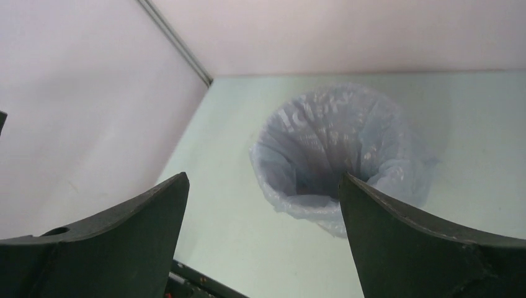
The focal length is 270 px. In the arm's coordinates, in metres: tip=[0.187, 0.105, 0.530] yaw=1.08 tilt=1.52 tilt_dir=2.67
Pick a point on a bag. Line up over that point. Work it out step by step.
Bag: pixel (338, 131)
Where the gripper would land: (370, 294)
Offset right in the picture ≈ 0.018 m, ignoring height (the point only appears left of the landing spot because of the viewpoint)
Offset up in the picture ≈ 0.277 m
Picture right, in the arm's axes = (cos(yaw), sin(yaw)) = (cos(1.08), sin(1.08)) = (0.471, 0.882)
Picture up, in the arm's axes = (-sin(yaw), cos(yaw)) = (-0.882, 0.471)
Move = offset right × picture right + offset up × picture up = 0.018 × (0.471, 0.882) + 0.277 × (-0.882, 0.471) = (-0.236, 0.146) m
Goal = tip + move = (0.187, 0.105) + (-0.236, 0.146) = (-0.049, 0.251) m
Length of the move = √((-0.236)² + 0.146²) = 0.278 m
Lined up already (within 0.02 m)? 0.278 ≥ 0.02, so no
